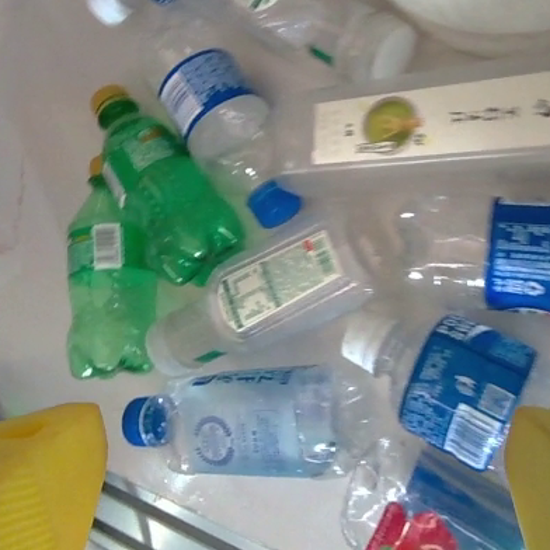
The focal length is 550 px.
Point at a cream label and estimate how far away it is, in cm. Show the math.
Position in the image: (456, 117)
Edges: (438, 86), (446, 157)
Apparent span = sqrt((446 - 438)^2 + (157 - 86)^2) = 71 px
Physical span: about 3.5 cm
Distance = focal length * physical span / apparent span = 550 * 3.5 / 71 = 27.1 cm
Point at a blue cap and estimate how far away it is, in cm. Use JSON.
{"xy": [145, 421], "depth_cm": 35.0}
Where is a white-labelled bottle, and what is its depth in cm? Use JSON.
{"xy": [274, 292], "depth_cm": 29.5}
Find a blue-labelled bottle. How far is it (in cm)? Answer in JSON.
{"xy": [463, 390], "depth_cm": 24.1}
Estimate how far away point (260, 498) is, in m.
0.36
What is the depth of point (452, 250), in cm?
25.4
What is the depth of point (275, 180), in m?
0.32
